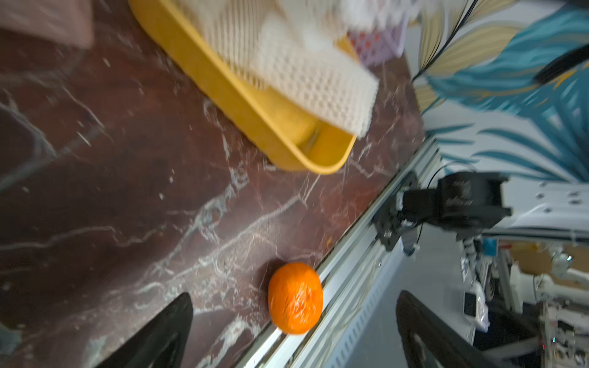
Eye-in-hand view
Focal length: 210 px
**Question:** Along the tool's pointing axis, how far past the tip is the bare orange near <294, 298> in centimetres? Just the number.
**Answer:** 6.5

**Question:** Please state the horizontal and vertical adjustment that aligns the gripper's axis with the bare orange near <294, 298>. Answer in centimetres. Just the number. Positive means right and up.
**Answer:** 0.1, -9.0

